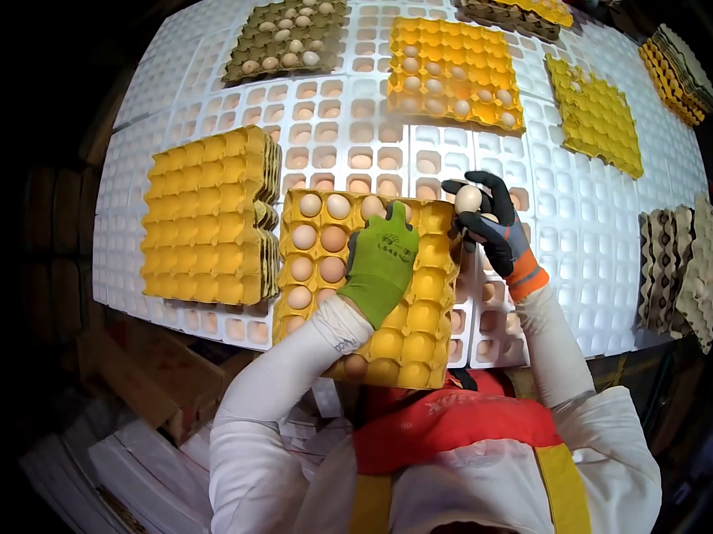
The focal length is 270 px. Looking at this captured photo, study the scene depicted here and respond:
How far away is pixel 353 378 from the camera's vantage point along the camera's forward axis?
42.3cm

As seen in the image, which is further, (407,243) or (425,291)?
(425,291)

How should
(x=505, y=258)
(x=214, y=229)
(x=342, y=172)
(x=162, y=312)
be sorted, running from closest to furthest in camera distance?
1. (x=505, y=258)
2. (x=214, y=229)
3. (x=342, y=172)
4. (x=162, y=312)

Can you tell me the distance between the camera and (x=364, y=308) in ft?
0.95

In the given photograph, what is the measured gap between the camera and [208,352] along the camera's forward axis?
1179mm

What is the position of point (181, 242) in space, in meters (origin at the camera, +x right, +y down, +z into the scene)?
(-0.306, -0.041, 0.405)

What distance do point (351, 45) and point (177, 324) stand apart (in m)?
0.78

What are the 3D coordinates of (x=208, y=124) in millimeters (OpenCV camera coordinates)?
(-372, -352, 540)

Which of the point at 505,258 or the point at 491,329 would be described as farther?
the point at 491,329

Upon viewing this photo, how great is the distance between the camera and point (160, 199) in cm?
41.4

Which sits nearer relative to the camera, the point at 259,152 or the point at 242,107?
the point at 259,152

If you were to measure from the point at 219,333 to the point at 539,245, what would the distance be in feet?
2.26

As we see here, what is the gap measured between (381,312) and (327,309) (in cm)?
5.9

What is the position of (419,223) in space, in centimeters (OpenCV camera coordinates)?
(9.4, -6.5, 39.6)

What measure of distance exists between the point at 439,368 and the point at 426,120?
0.45 meters

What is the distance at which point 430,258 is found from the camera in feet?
1.35

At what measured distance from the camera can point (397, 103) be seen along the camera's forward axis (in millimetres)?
447

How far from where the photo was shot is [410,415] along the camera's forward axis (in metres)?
0.29

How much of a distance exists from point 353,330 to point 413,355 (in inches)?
6.82

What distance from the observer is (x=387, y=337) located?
0.43m

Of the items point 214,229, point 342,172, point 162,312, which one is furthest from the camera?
point 162,312

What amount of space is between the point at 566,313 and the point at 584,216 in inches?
8.56

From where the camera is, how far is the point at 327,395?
4.498 feet
